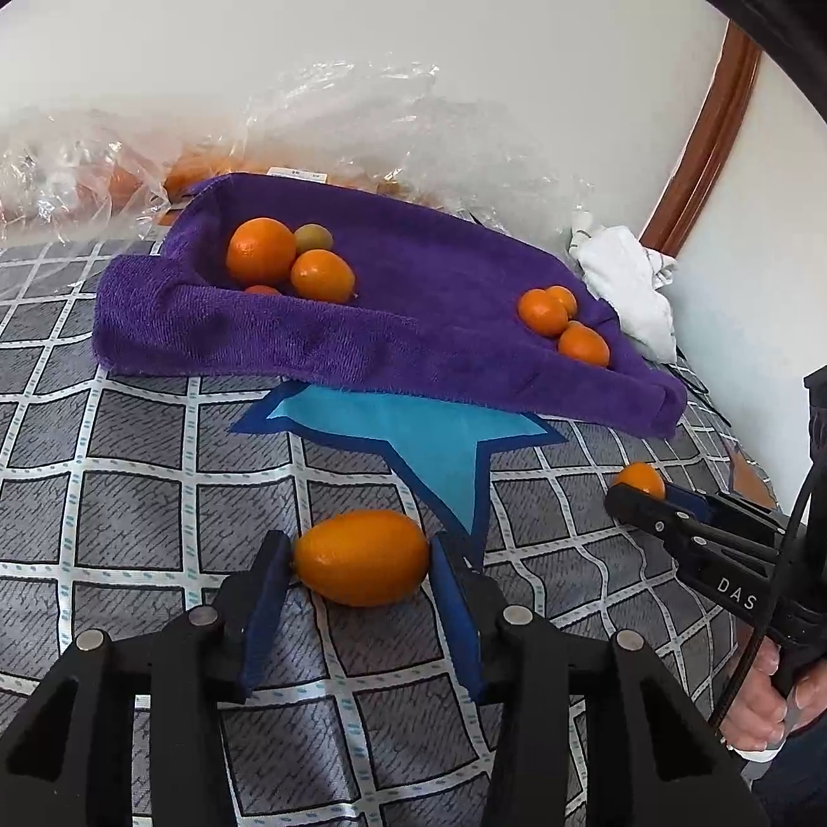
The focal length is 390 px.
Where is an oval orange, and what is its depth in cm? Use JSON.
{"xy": [362, 558], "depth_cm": 10.6}
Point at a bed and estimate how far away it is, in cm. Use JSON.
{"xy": [48, 458], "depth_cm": 11.4}
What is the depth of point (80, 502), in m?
0.108
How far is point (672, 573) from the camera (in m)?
0.164
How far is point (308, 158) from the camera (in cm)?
31.5
